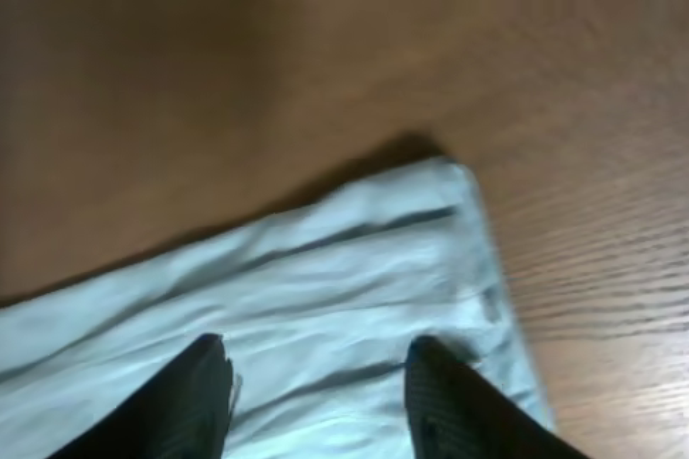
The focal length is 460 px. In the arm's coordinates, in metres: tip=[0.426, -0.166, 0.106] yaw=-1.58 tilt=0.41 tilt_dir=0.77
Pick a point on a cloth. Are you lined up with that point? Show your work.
Cloth: pixel (363, 271)
Spot straight below the gripper: (391, 300)
Offset right in the picture: about -0.013 m
Offset up in the picture: about 0.012 m
Picture right, in the arm's axes = (cos(yaw), sin(yaw)) = (cos(-1.58), sin(-1.58)) = (-0.009, -1.000)
Picture up, in the arm's axes = (-sin(yaw), cos(yaw)) = (1.000, -0.009)
Move = offset right * picture right + offset up * picture up = -0.013 * (-0.009, -1.000) + 0.012 * (1.000, -0.009) = (0.012, 0.013) m
Goal = tip + move = (0.426, -0.166) + (0.012, 0.013) = (0.438, -0.153) m
Distance to move = sqrt(0.012^2 + 0.013^2) = 0.018 m
Lined up (within 0.02 m)? 0.018 < 0.02, so yes
